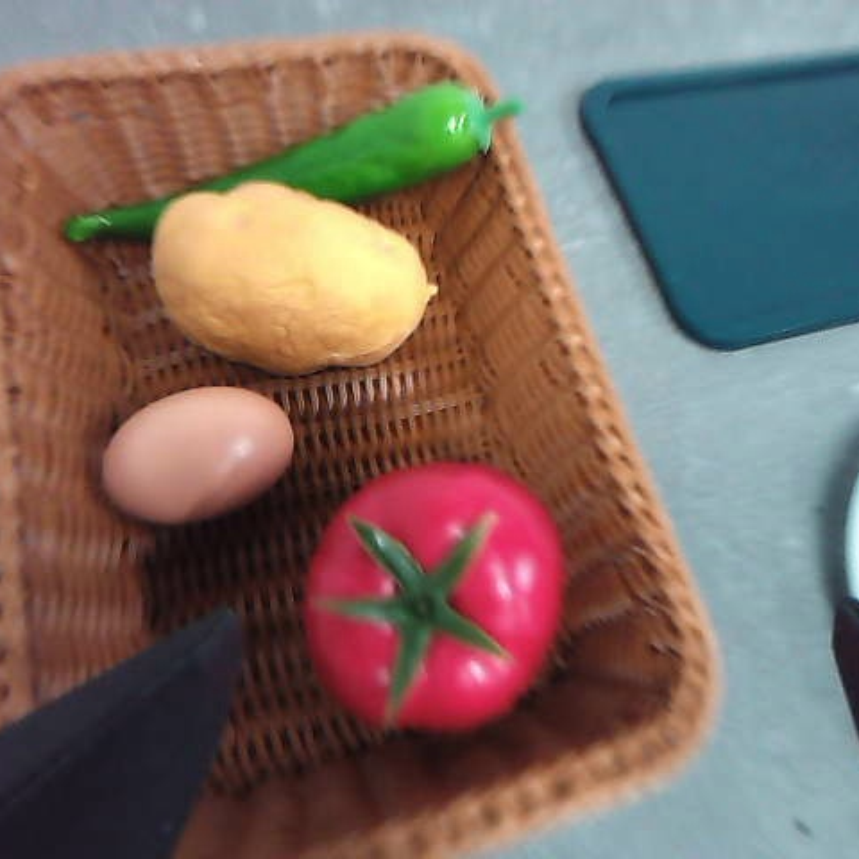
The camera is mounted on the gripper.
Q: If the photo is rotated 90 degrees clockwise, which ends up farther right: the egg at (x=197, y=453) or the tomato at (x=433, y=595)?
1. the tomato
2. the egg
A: 2
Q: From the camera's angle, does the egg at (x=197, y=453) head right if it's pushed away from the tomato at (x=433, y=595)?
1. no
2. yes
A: 1
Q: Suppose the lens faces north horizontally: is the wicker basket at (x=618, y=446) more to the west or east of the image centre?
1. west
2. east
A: 2
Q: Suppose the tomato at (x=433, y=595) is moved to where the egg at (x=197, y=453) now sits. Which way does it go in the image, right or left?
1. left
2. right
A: 1
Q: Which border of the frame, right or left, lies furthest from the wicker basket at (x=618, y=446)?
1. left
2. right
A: 1
